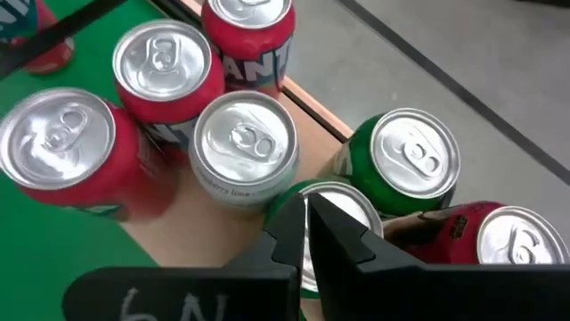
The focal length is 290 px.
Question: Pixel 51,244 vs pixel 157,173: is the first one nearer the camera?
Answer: nope

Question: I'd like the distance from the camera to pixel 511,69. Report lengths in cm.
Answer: 151.8 cm from the camera.

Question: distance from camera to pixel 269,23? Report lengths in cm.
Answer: 17.9 cm, roughly.

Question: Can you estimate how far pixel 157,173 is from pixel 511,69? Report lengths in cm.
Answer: Straight line: 191.3 cm.

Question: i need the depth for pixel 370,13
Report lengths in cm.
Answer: It's about 151.8 cm away.

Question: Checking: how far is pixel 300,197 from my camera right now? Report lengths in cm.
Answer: Roughly 9.9 cm from the viewpoint.

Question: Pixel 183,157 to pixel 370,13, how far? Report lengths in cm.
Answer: It comes to 159.5 cm.

